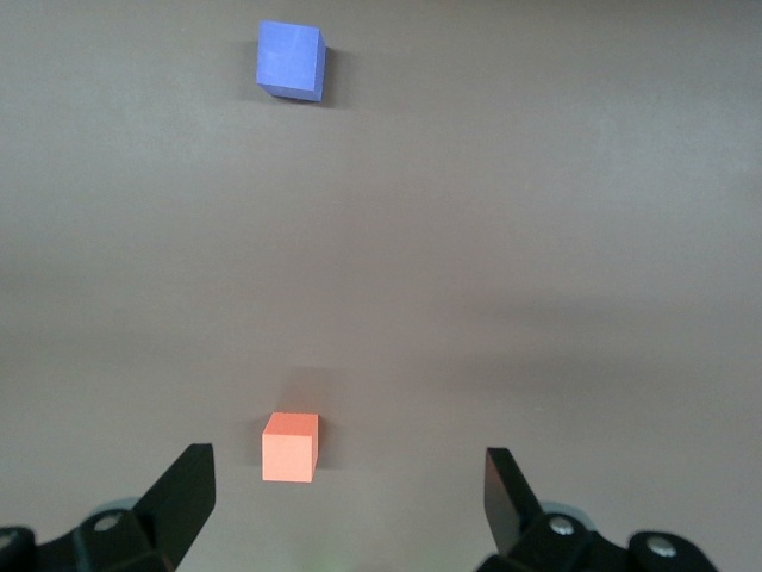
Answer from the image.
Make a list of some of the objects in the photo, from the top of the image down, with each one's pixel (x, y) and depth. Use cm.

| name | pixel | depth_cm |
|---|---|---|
| blue cube | [291, 57] | 46.2 |
| orange cube | [289, 440] | 55.6 |

